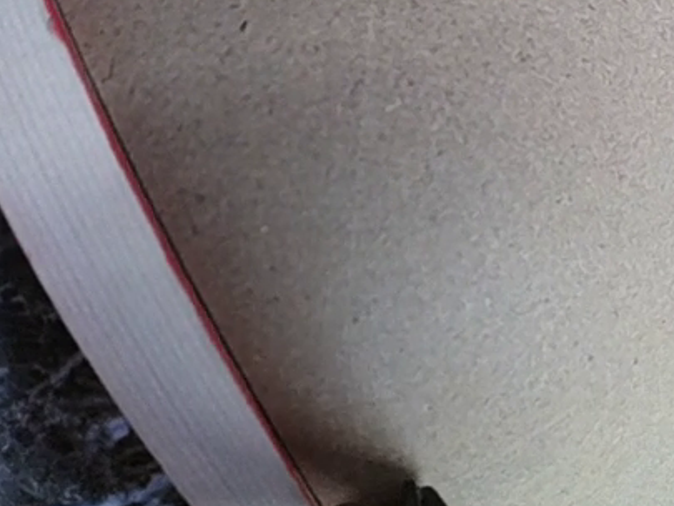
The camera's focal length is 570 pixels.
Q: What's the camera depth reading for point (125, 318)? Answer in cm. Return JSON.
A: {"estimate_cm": 7}
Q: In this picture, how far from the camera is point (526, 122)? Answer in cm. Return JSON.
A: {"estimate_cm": 9}
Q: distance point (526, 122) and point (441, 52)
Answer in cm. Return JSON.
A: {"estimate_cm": 2}
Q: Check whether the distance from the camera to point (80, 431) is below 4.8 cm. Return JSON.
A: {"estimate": false}
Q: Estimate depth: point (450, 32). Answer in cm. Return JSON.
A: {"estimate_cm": 9}
